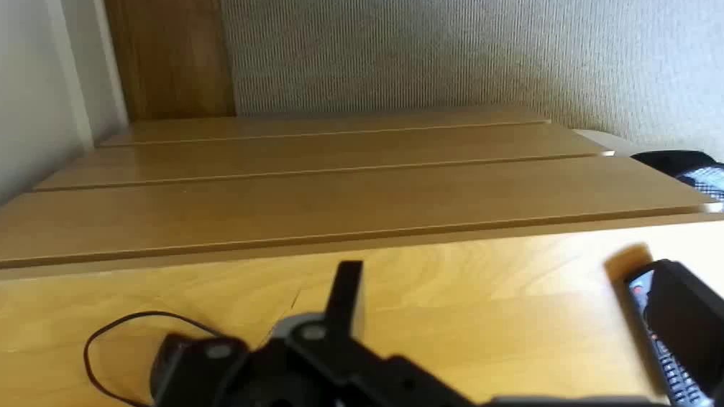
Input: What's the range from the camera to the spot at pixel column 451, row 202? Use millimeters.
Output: 586
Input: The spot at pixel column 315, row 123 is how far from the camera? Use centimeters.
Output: 107.5
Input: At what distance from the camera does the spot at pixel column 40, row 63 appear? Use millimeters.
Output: 843
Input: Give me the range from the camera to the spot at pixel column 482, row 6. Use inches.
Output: 45.9
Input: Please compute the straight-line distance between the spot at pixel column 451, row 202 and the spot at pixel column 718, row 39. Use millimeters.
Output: 1067
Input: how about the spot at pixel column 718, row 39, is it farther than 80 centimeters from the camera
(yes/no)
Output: yes
